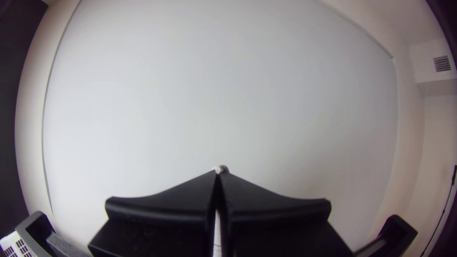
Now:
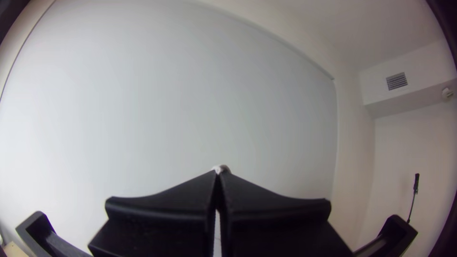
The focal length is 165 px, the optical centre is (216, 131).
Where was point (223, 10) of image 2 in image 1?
out of view
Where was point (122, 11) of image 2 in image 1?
out of view
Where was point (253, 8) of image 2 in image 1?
out of view
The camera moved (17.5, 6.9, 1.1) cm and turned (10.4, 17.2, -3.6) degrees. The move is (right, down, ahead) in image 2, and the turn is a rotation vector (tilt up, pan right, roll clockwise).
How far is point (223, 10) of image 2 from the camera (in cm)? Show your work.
Match in image 1: out of view, so can't triangulate
Depth ~ 62.3 cm
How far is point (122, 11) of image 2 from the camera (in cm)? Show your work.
Match in image 1: out of view, so can't triangulate
Depth ~ 47.2 cm
